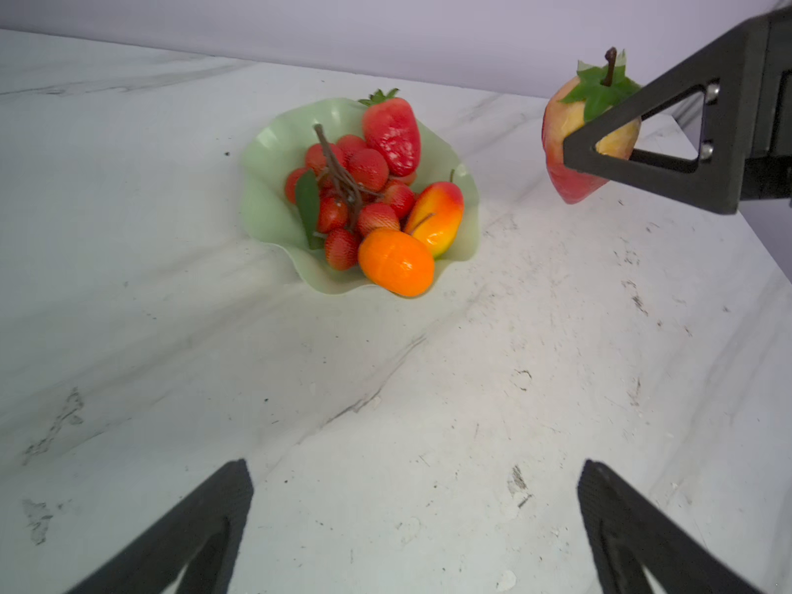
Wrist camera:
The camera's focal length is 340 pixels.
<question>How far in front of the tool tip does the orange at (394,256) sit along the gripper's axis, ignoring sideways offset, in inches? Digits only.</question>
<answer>7.0</answer>
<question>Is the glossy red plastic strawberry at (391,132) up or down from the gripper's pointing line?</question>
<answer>up</answer>
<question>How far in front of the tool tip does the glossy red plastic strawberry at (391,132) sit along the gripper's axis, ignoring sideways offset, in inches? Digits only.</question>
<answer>11.7</answer>
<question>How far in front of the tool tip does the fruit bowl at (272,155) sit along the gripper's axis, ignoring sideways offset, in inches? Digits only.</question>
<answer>11.2</answer>
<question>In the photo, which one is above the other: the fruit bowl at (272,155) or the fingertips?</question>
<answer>the fruit bowl at (272,155)</answer>
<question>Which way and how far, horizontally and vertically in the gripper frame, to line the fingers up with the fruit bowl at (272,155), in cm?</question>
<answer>left 13.6; up 5.3</answer>
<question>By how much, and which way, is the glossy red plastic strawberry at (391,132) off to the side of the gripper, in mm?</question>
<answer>left 22</answer>
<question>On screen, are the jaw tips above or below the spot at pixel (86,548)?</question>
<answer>above</answer>
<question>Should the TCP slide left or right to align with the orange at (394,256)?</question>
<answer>left</answer>
